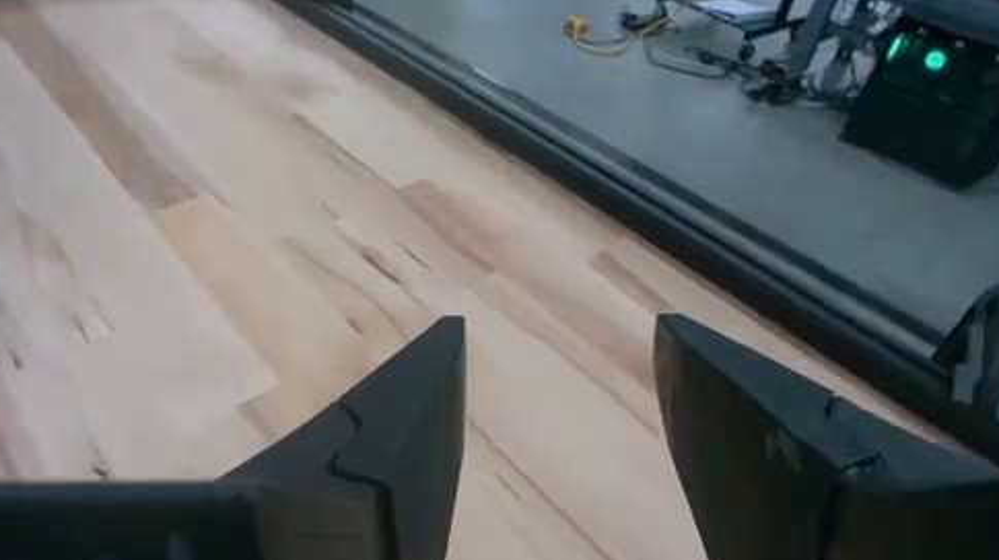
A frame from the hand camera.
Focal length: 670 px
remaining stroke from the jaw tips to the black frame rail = 225mm.
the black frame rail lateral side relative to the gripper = Right.
